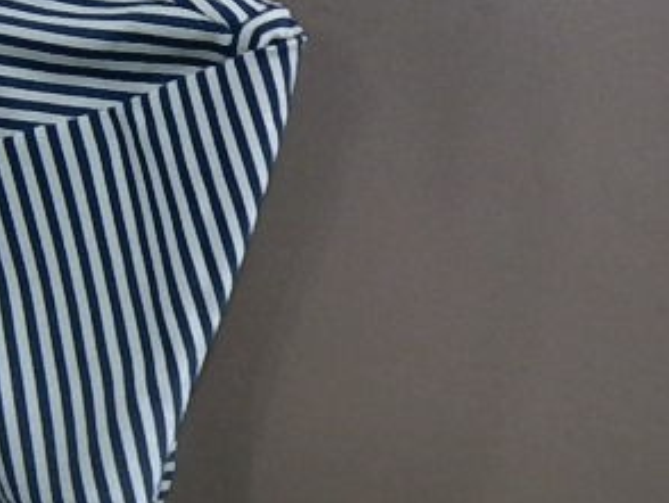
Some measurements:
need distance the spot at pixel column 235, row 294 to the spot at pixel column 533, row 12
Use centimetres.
approx 12.3 centimetres

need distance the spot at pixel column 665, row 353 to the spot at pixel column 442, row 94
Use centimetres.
approx 10.2 centimetres

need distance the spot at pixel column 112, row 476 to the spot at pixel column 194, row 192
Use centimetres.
approx 8.1 centimetres

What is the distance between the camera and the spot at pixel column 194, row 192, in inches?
Estimated at 11.8 inches.

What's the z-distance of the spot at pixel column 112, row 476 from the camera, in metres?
Close to 0.291 metres.

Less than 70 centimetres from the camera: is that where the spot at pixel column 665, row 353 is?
Yes.

